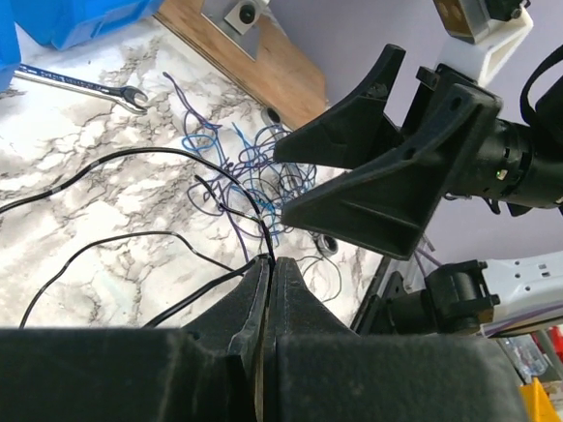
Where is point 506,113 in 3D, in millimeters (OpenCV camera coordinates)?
(394, -170, 650)

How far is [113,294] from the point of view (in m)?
0.283

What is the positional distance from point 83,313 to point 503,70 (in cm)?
70.1

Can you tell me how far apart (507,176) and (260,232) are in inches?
10.29

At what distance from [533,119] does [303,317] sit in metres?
0.239

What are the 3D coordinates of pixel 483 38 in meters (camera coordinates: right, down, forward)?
(0.115, -0.099, 0.213)

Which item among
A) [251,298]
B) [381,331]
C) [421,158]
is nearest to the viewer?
[251,298]

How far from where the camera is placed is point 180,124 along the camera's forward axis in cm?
41.6

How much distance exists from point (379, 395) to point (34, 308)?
27.4 cm

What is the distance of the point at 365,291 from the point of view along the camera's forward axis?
0.545 m

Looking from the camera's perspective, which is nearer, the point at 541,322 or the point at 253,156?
the point at 253,156

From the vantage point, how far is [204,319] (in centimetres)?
8.4

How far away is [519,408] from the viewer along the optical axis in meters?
0.029

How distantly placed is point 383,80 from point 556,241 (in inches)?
24.83

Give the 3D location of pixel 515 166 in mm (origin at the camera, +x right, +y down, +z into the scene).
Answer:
(152, -29, 241)

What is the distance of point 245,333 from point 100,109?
0.336 m

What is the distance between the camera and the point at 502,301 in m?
0.442

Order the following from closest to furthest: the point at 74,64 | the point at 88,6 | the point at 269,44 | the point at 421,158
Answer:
the point at 421,158
the point at 88,6
the point at 74,64
the point at 269,44

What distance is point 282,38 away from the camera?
0.693m

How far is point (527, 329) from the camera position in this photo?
741mm

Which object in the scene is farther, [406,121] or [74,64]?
[74,64]

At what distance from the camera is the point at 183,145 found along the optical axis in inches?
15.95

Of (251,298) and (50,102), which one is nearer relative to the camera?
(251,298)
